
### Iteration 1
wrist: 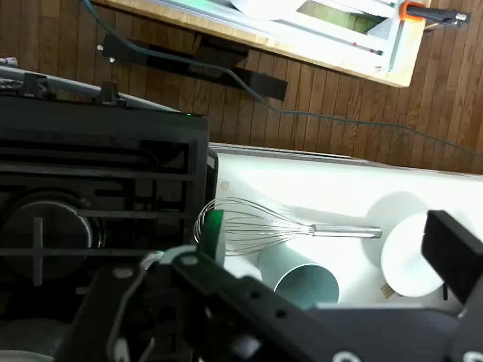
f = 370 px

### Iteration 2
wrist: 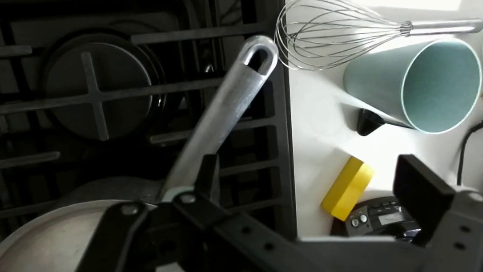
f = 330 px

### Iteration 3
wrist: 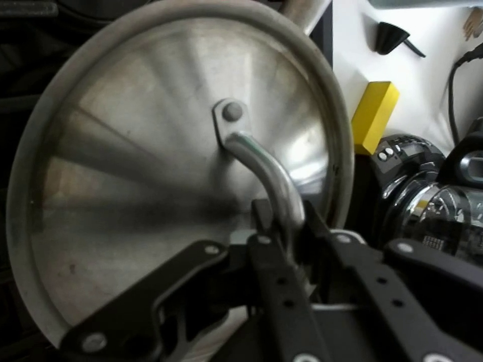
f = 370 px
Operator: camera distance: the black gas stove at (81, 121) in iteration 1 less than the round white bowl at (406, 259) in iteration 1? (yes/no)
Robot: yes
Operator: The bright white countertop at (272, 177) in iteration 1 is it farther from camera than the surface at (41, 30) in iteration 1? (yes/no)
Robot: no
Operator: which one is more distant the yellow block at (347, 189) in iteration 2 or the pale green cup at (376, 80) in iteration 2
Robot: Probably the yellow block.
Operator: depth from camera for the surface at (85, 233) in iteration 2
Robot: About 0.244 m.
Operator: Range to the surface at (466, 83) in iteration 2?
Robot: About 0.313 m.
